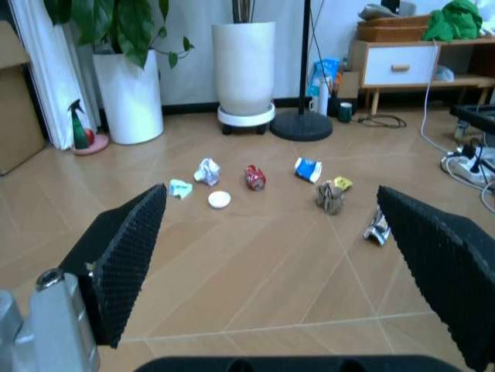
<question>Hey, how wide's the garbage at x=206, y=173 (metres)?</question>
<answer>My estimate is 0.111 m.</answer>
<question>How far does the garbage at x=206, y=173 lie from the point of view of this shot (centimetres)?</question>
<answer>Roughly 114.3 cm.</answer>
